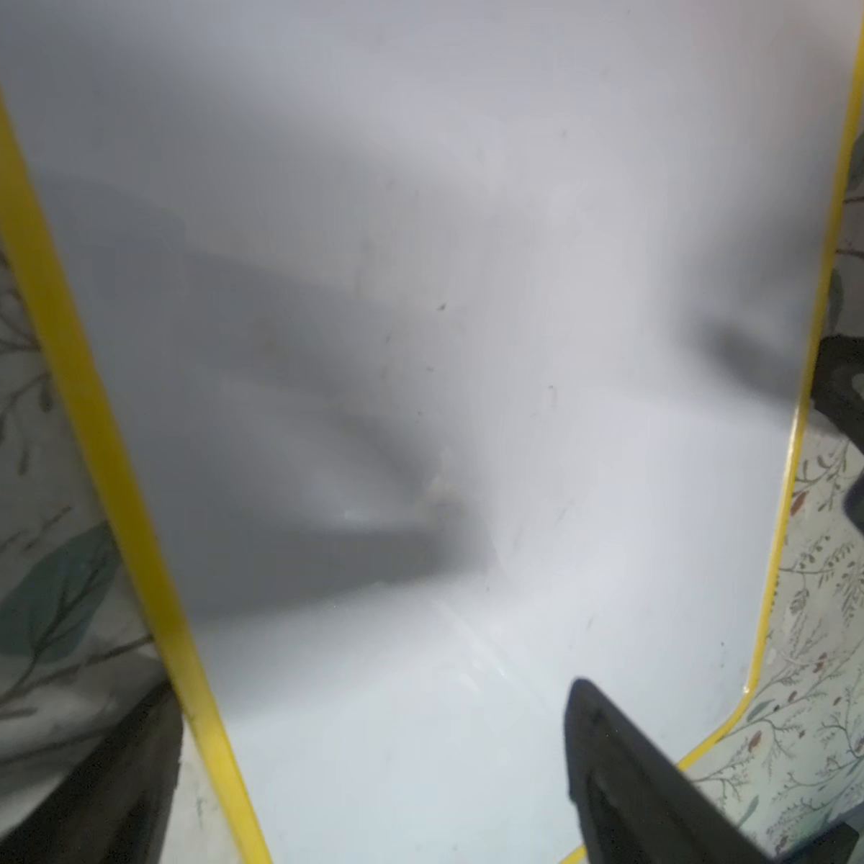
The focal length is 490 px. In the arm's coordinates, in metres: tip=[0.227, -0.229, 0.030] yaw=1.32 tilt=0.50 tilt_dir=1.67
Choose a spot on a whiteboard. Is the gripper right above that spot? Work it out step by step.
Whiteboard: at (438, 241)
Where the gripper would land: (331, 645)
Error right in the image ~ 0.024 m
Error up in the image ~ 0.080 m
Image right, in the arm's axes = (cos(yaw), sin(yaw)) = (cos(1.32), sin(1.32)) = (0.248, 0.969)
Image up, in the arm's axes = (-sin(yaw), cos(yaw)) = (-0.969, 0.248)
Move = error right * image right + error up * image up = 0.024 * (0.248, 0.969) + 0.080 * (-0.969, 0.248) = (-0.072, 0.043) m
Goal = tip + move = (0.227, -0.229) + (-0.072, 0.043) = (0.155, -0.186) m
Length of the move = sqrt((-0.072)**2 + 0.043**2) = 0.084 m
Lined up (within 0.02 m)? 0.084 >= 0.02, so no
